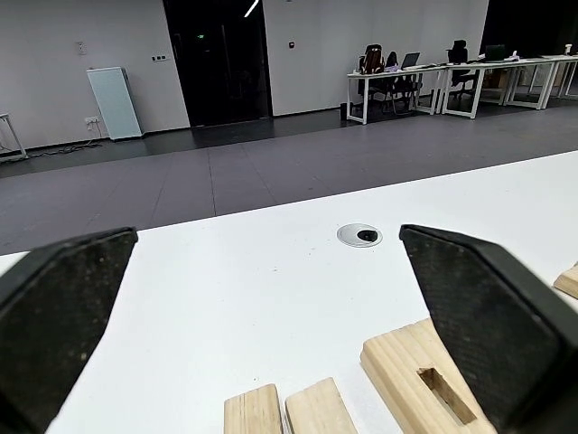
The surface at <577, 301> is further than the surface at <395, 389> by how much? In millimetres, please. A rough figure will do. Answer in a sentence.
The depth of the surface at <577, 301> exceeds that of the surface at <395, 389> by 78 mm.
What's the distance from my viewpoint to the surface at <287, 259>? In millimetres, please. A rough figure will do. Answer in a sentence.
The camera is separated from the surface at <287, 259> by 375 mm.
which is deeper the surface at <159, 277> or the surface at <392, 310>
Answer in a sentence.
Of the surface at <159, 277> and the surface at <392, 310>, the more distant from the viewpoint is the surface at <159, 277>.
Report the depth value at the surface at <353, 289>. In millimetres, please. A rough figure will do. Answer in a sentence.
The surface at <353, 289> sits 310 mm from the camera.
How far from the camera would you say the surface at <407, 413> is? In millimetres, please. A rough figure will do. Answer in a sentence.
The distance from the camera to the surface at <407, 413> is 174 mm.
The surface at <287, 259> to the surface at <353, 289>, how far? In millimetres, please. A rough figure will do. Answer in a sentence.
The actual distance between the surface at <287, 259> and the surface at <353, 289> is close to 102 mm.
